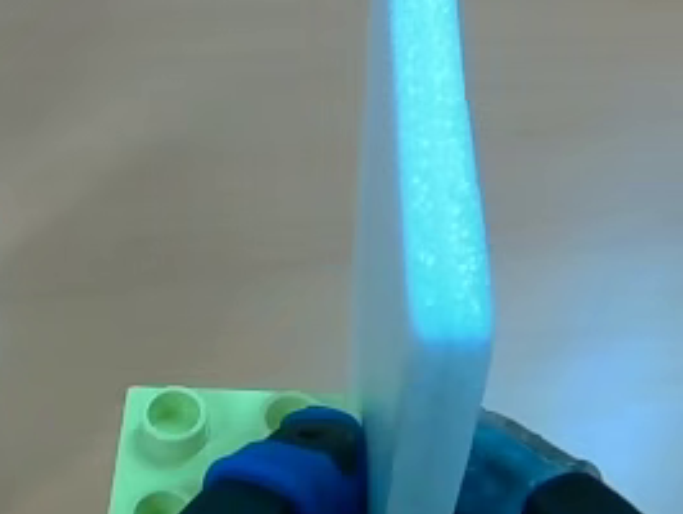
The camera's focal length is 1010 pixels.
### Compare the surface at (332, 6) with the surface at (32, 250): which one is closer to the camera?
the surface at (32, 250)

### Determine the distance from the surface at (332, 217) to the surface at (32, 250).
66 millimetres

### how far the surface at (661, 268) from the surface at (273, 350)
88 millimetres

### Kindly provide the distance between the surface at (332, 6) and the surface at (52, 160).
84 millimetres

### Where along the depth axis is the surface at (273, 350), counting from the camera?
209 millimetres

### Can you tell me whether the surface at (473, 265) or the surface at (661, 268) is closer to the camera?
the surface at (473, 265)

### Range to the surface at (52, 160)?
236 millimetres

### Say the depth of the surface at (332, 217).
230 millimetres

